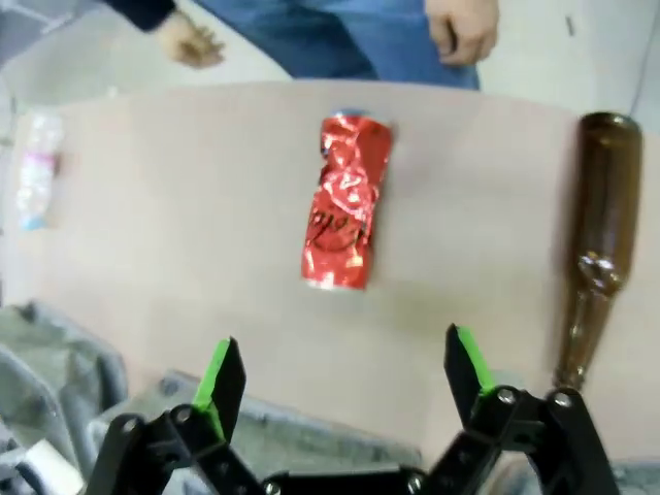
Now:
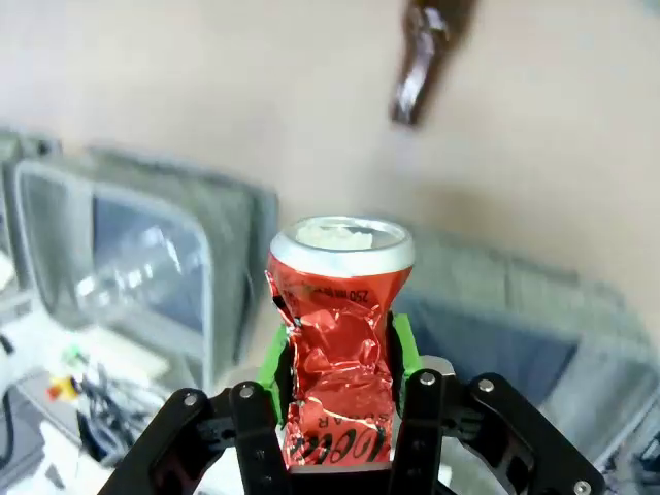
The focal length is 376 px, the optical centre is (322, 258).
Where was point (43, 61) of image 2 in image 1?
[68, 247]
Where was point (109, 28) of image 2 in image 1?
[156, 234]
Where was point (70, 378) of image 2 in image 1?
out of view
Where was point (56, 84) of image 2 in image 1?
[88, 285]
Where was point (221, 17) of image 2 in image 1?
hidden
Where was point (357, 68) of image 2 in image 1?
[525, 351]
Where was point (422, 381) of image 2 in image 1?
on the gripper
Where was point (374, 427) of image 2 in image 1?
moved
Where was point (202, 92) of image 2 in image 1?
[308, 358]
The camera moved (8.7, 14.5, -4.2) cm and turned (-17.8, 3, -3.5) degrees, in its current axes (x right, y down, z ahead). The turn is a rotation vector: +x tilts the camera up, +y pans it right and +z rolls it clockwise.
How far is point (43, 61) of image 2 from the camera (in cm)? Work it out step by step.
Match in image 1: (68, 247)
Lens distortion: too large to triangulate
Depth by eye ≈ 38.9 cm
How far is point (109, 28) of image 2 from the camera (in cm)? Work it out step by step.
Match in image 1: (156, 234)
Lens distortion: too large to triangulate
Depth by eye ≈ 33.7 cm
